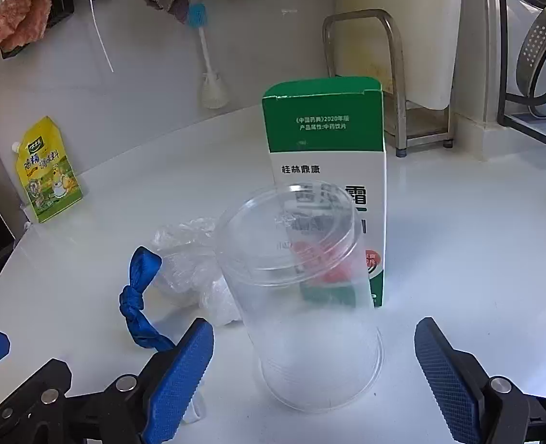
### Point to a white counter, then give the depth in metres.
(505, 308), 0.135m

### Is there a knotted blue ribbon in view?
yes

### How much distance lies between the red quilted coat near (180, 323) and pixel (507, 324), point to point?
no red quilted coat visible

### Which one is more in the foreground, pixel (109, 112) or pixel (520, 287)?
pixel (520, 287)

